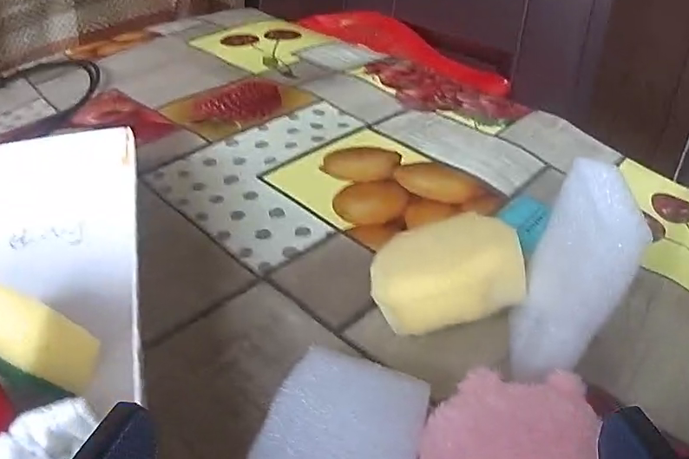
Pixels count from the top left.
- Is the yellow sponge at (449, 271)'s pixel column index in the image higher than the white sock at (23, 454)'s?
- Yes.
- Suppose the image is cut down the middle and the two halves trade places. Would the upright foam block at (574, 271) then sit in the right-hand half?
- No.
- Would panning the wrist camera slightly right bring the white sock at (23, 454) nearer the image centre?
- No.
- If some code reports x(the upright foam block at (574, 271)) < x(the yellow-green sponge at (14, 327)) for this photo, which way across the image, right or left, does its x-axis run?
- Left.
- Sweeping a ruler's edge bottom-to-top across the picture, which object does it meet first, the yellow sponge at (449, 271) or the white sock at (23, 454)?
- The white sock.
